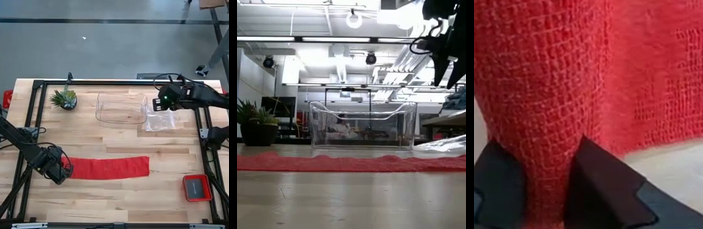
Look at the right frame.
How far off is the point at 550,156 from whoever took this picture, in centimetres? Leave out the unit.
8.7

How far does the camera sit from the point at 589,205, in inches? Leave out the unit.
3.2

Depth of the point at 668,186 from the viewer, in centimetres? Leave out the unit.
18.0

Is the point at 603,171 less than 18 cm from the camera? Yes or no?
yes

